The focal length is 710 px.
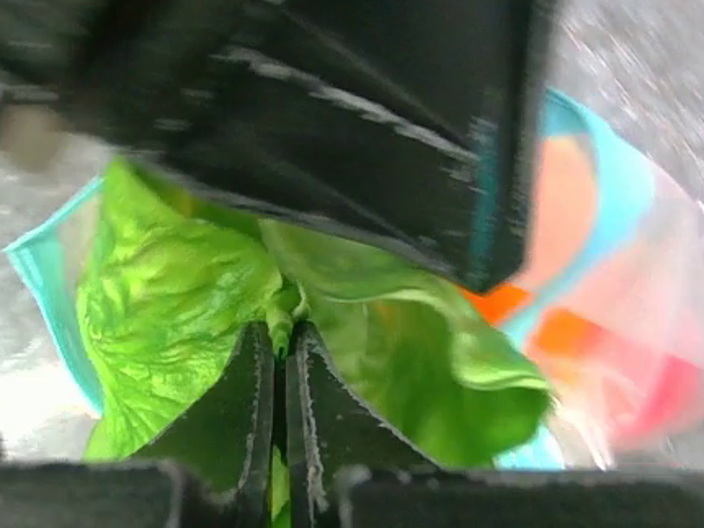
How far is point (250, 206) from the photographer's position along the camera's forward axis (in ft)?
0.359

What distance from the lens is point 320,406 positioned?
96 millimetres

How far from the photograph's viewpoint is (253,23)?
3.28 inches

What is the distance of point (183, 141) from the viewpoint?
0.318 ft

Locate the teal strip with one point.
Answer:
(43, 286)

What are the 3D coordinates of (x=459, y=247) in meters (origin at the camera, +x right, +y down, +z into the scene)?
(0.020, -0.003, 0.132)

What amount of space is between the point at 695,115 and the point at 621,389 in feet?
0.556

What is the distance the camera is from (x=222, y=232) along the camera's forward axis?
0.480 ft

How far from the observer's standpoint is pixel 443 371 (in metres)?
0.150

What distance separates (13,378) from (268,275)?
212 mm

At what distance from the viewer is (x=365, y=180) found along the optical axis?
12.0cm

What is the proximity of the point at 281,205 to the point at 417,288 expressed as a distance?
45mm

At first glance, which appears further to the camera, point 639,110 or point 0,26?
point 639,110

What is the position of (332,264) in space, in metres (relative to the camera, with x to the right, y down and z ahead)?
(-0.004, 0.000, 0.149)

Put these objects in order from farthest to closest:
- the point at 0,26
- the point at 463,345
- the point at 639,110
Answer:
the point at 639,110 → the point at 463,345 → the point at 0,26

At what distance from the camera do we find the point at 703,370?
362mm

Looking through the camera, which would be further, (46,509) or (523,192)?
(523,192)

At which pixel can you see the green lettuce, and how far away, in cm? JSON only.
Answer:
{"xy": [175, 286], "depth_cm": 14.3}
